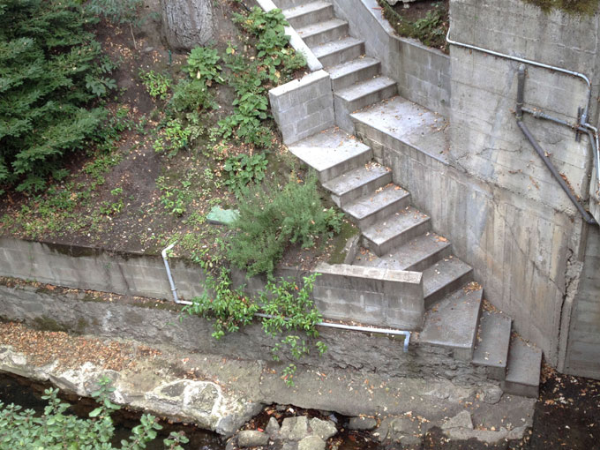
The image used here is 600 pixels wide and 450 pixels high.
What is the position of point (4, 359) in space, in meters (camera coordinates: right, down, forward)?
(-4.70, 2.14, 9.85)

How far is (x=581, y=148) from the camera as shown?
21.7 ft

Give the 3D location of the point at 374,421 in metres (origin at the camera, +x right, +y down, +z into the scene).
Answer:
(0.97, 2.54, 8.02)

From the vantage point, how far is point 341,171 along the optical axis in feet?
30.9

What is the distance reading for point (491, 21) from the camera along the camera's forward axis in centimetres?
702

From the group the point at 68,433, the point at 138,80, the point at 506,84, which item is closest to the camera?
the point at 68,433

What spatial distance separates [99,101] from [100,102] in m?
0.03

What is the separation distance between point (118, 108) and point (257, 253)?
4.43 m

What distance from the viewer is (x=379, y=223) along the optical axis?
9.13 meters

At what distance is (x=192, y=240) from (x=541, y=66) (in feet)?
16.6

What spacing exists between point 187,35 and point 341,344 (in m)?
5.83

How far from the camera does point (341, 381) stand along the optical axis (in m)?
8.57

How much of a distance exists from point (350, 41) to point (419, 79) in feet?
5.48

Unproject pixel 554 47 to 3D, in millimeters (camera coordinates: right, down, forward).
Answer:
(2663, -1860, 6477)

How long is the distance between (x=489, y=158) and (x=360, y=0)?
3.92 meters

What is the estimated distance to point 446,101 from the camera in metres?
9.13

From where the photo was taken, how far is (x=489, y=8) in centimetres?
700

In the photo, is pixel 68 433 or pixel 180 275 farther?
pixel 180 275

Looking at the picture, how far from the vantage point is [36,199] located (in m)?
9.90

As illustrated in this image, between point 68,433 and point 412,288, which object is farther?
point 412,288

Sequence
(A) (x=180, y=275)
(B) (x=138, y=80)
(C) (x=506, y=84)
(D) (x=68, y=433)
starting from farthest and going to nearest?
(B) (x=138, y=80), (A) (x=180, y=275), (C) (x=506, y=84), (D) (x=68, y=433)

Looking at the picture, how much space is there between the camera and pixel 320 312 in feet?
27.7

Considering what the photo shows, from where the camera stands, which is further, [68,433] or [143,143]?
[143,143]
